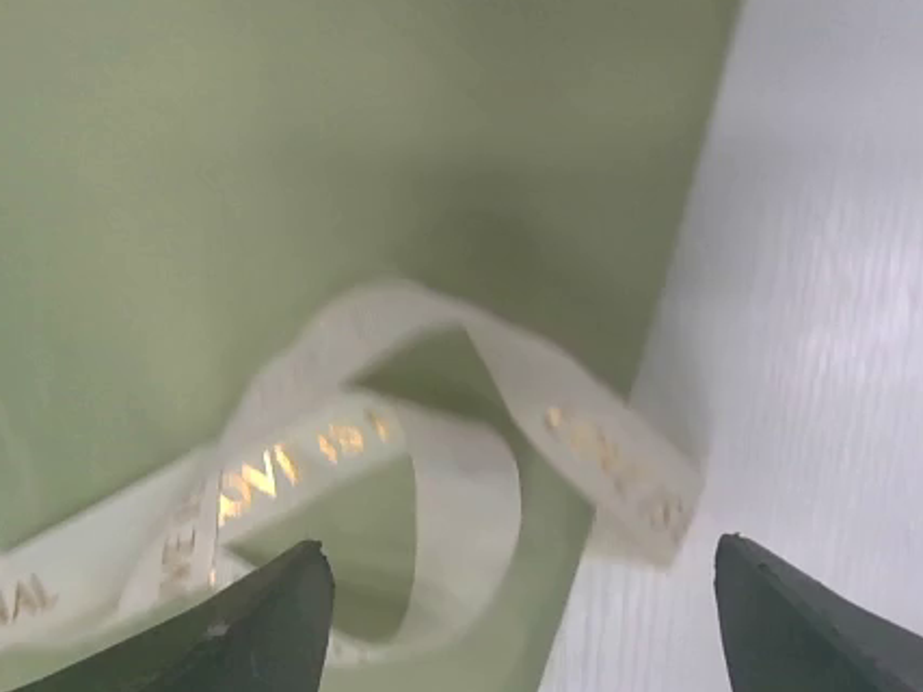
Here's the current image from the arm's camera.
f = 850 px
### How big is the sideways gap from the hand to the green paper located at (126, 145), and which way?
Left by 9.1cm.

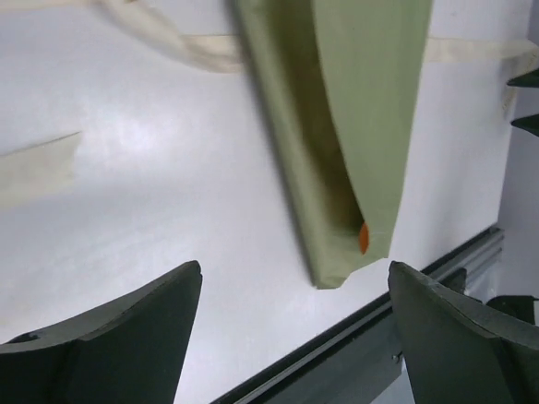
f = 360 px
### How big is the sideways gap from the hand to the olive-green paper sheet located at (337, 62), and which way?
Right by 3.0cm.

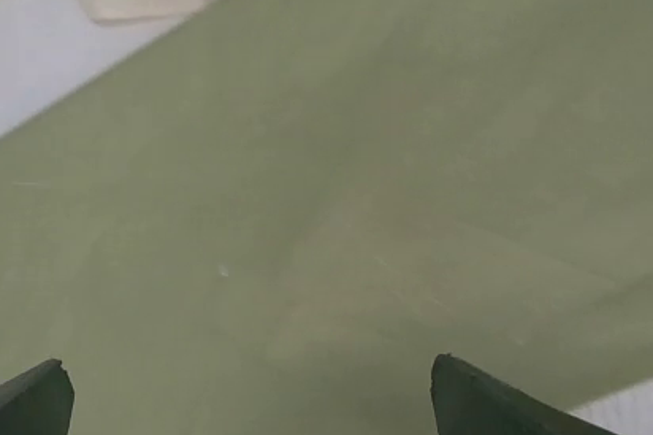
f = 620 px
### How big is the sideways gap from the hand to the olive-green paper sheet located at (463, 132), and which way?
Right by 10.0cm.

